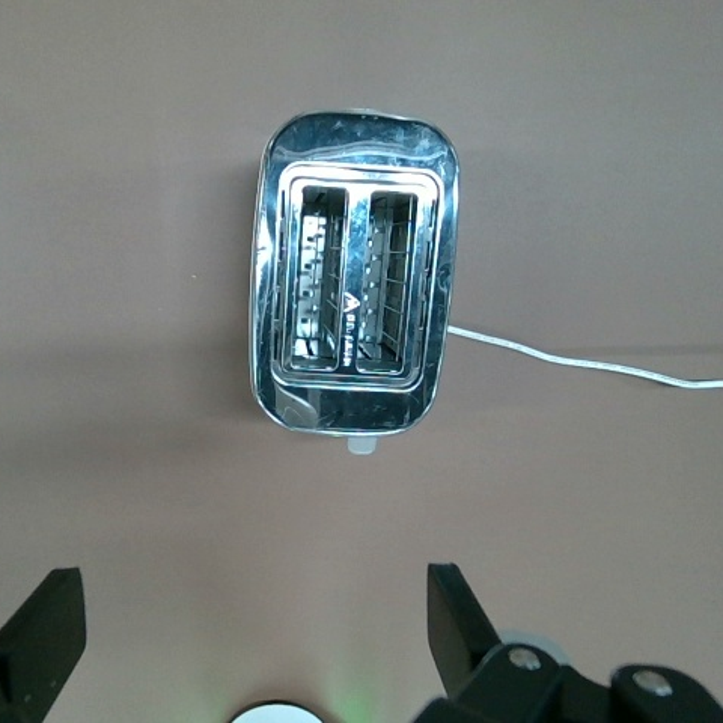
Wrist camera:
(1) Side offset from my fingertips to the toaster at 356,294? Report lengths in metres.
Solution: right by 0.061 m
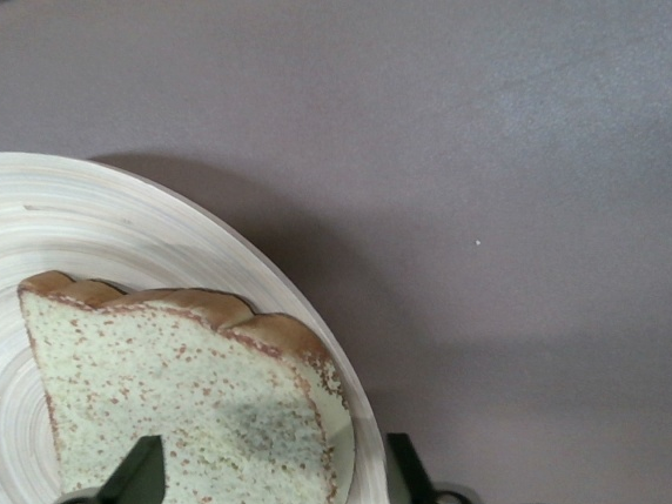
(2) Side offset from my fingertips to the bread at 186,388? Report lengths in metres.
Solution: left by 0.030 m
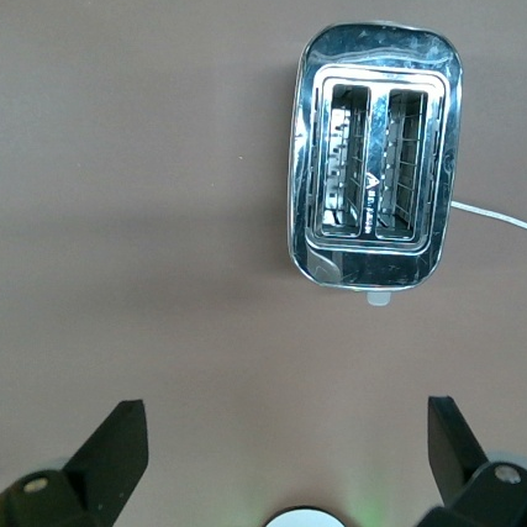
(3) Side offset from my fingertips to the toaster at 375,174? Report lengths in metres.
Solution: right by 0.066 m
